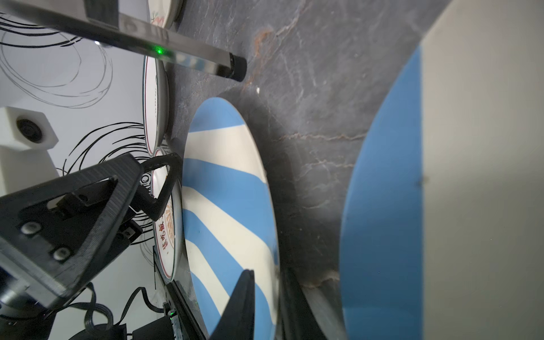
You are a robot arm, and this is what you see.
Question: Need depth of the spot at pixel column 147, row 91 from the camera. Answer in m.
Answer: 0.43 meters.

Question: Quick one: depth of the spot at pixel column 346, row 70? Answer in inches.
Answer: 3 inches.

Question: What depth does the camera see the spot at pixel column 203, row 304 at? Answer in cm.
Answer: 20 centimeters.

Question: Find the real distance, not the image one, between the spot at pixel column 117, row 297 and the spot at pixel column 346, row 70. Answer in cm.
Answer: 71 centimeters.

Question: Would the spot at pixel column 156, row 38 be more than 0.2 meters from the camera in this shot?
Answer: No.

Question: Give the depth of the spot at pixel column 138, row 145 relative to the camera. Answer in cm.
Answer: 54 centimeters.

